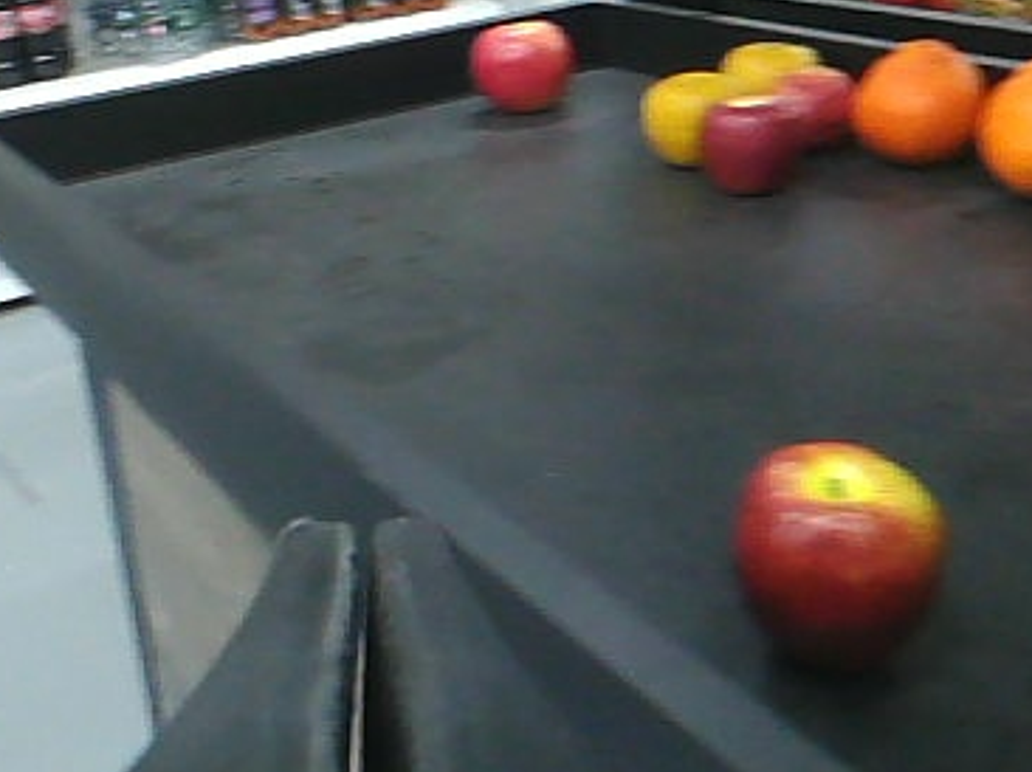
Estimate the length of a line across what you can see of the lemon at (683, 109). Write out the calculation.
True size ~ 7.8 cm
Opposite edges: (658, 152), (705, 72)
Size in pixels = sqrt((705 - 658)**2 + (152 - 72)**2) = 93 px
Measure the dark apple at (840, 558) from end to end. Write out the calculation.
True size ~ 8.1 cm
Opposite edges: (840, 443), (840, 669)
Size in pixels = 669 - 443 = 226 px
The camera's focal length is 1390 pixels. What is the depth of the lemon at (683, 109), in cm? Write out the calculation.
Depth = focal length * true size / size in pixels = 1390 * 7.8 / 93 = 116.6 cm
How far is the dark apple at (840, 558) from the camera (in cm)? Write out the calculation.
Depth = focal length * true size / size in pixels = 1390 * 8.1 / 226 = 49.8 cm
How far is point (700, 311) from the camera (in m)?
0.858
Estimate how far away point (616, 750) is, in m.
0.440
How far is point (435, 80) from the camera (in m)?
1.416
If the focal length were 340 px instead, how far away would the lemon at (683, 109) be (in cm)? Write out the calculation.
Depth = focal length * true size / size in pixels = 340 * 7.8 / 93 = 28.5 cm
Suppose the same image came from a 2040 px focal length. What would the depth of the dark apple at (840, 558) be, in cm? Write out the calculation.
Depth = focal length * true size / size in pixels = 2040 * 8.1 / 226 = 73.1 cm
